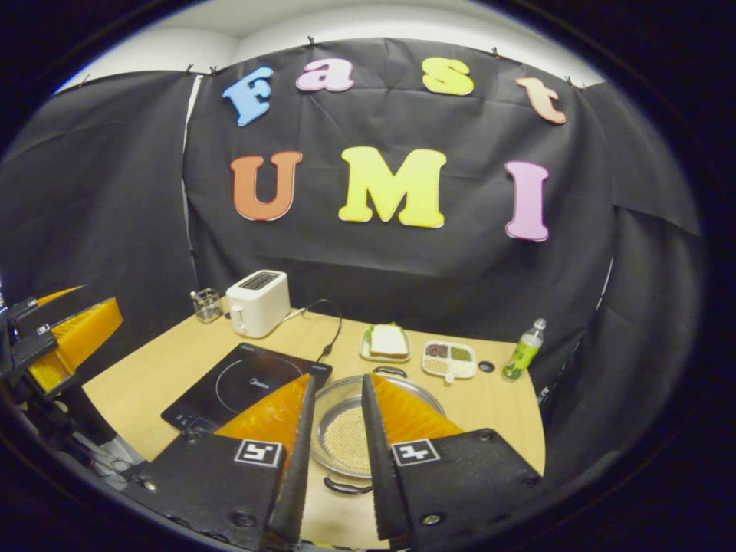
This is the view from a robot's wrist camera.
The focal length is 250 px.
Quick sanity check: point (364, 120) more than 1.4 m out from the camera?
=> no
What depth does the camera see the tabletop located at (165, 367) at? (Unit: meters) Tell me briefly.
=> I'd estimate 0.441 m.
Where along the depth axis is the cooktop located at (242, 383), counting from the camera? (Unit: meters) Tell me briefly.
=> It's about 0.427 m away.
